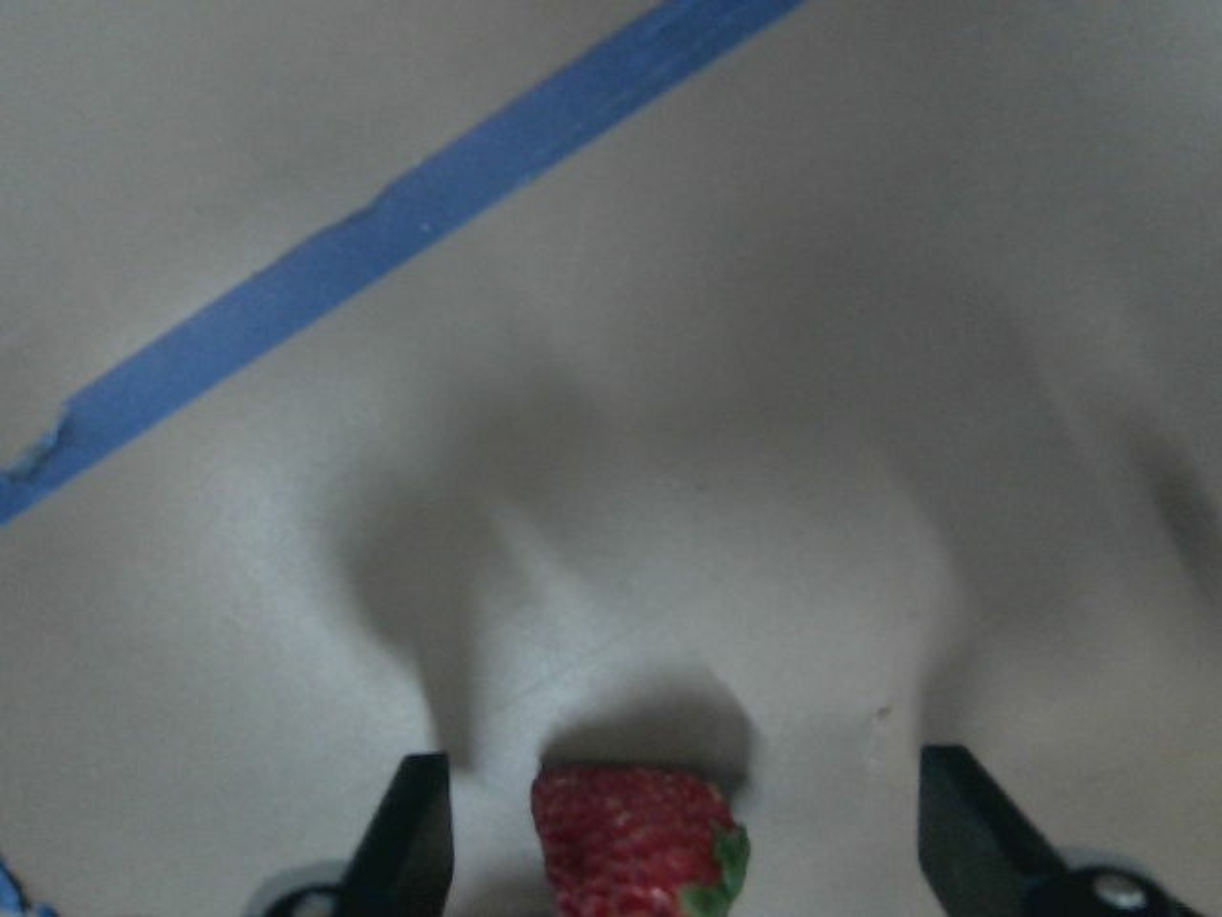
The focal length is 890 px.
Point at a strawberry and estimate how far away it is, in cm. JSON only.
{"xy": [642, 841], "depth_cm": 13.3}
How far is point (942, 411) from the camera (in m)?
0.14
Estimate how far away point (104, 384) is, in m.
0.13
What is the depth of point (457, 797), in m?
0.16
